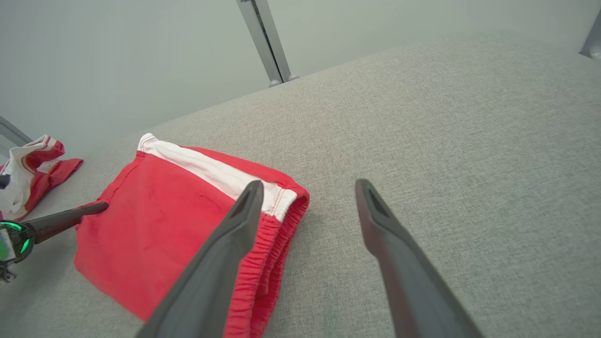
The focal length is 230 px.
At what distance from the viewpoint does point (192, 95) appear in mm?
779

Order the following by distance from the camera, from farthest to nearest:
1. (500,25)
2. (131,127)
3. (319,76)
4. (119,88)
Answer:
(131,127) > (119,88) > (500,25) > (319,76)

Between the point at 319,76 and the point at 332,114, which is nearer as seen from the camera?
the point at 332,114

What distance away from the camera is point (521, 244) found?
0.152 meters

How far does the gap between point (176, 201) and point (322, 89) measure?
25.5 cm

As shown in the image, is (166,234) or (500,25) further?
(500,25)

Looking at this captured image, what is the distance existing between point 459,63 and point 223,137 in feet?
1.122

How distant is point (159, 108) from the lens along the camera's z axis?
2.642ft

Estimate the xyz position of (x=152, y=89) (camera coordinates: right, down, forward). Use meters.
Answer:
(-0.489, -0.263, 0.757)

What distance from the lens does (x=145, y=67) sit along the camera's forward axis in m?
0.708

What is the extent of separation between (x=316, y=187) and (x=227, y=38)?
639 millimetres

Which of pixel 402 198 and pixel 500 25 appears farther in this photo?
pixel 500 25

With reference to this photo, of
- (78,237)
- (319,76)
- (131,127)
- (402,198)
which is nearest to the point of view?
(402,198)

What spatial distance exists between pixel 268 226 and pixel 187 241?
0.088 meters

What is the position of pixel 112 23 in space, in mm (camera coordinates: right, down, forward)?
(-522, -406, 618)

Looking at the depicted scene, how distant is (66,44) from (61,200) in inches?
22.92

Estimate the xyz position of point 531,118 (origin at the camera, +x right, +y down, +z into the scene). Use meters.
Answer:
(0.222, -0.049, 0.213)

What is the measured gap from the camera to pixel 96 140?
0.873m

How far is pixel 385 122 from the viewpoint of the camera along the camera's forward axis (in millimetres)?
261

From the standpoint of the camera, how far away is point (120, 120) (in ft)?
2.712

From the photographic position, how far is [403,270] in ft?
0.220

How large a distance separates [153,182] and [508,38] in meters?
0.530

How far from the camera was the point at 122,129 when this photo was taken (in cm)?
85.1
